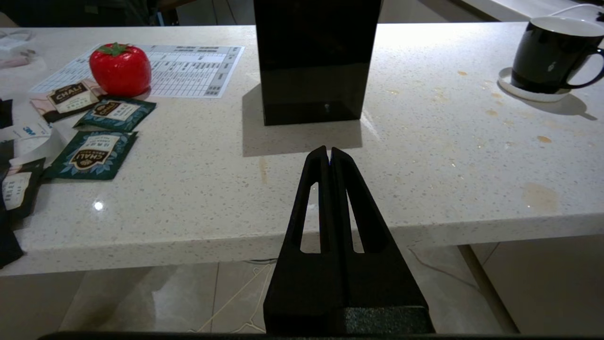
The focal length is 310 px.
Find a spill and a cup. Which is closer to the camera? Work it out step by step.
Spill: pixel (540, 197), depth ≈ 32.2 cm
Cup: pixel (560, 40), depth ≈ 41.8 cm
Compare the depths: 32.2 < 41.8
Answer: spill
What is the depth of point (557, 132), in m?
0.412
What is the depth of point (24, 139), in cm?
36.5
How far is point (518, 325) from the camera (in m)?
0.975
